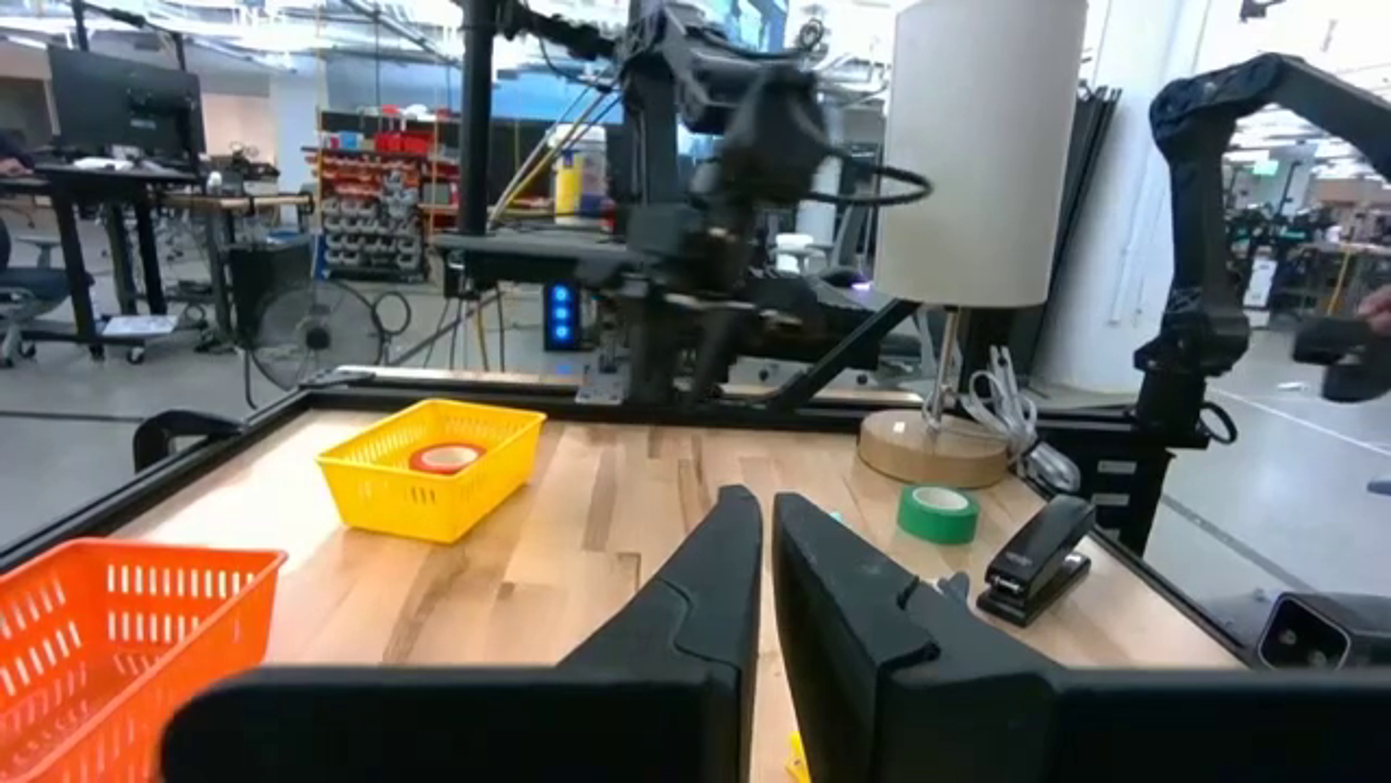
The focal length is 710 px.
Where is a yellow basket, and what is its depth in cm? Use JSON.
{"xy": [398, 501], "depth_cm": 47.1}
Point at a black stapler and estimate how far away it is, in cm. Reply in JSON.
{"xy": [1035, 568], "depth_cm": 42.6}
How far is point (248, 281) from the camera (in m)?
2.916
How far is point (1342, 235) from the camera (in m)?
3.510
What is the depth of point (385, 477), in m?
0.465
